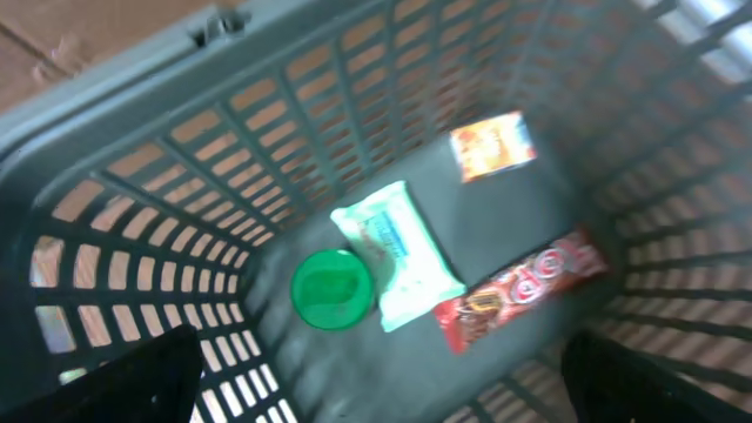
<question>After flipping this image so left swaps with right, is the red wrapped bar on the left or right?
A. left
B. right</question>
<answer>A</answer>
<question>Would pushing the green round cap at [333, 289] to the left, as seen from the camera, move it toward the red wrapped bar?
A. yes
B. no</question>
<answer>B</answer>
